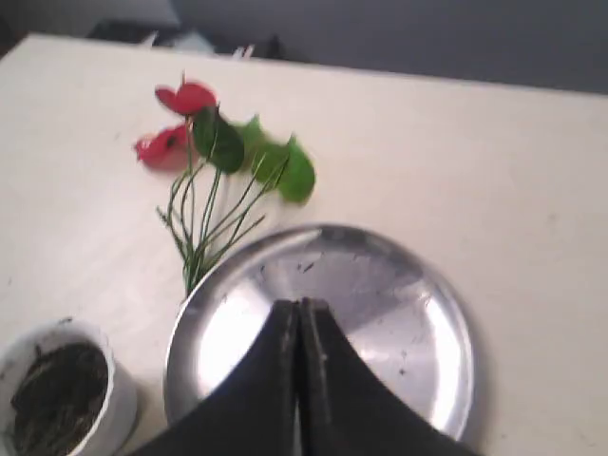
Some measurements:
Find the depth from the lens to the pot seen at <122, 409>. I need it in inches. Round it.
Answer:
15
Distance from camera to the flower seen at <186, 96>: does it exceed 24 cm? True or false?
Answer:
true
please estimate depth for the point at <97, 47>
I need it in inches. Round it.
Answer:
34
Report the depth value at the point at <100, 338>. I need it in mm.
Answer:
385
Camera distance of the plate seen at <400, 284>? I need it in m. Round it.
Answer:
0.43
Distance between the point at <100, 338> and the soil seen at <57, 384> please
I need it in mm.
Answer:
48
